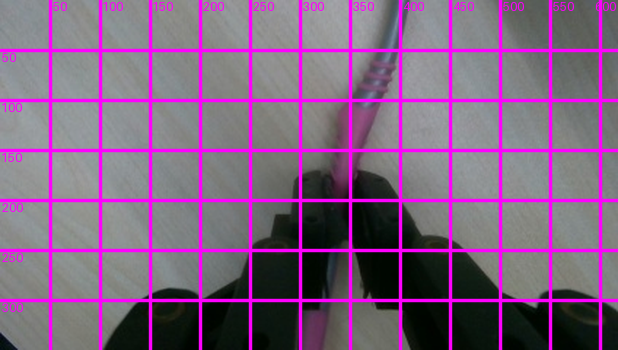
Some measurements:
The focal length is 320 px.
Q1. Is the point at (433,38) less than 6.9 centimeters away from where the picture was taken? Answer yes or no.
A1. No

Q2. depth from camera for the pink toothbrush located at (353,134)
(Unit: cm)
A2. Judging by eye, the pink toothbrush located at (353,134) is 10.2 centimeters from the camera.

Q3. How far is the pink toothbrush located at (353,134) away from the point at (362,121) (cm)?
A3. As the crow flies, the pink toothbrush located at (353,134) to the point at (362,121) is 0.5 centimeters.

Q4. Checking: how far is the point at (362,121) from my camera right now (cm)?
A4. Measured from the camera, the point at (362,121) is 10.2 centimeters away.

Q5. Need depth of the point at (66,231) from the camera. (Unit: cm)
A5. The point at (66,231) appears at a camera distance of 11.6 centimeters.

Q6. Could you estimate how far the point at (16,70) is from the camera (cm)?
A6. The point at (16,70) sits 10.3 centimeters from the camera.

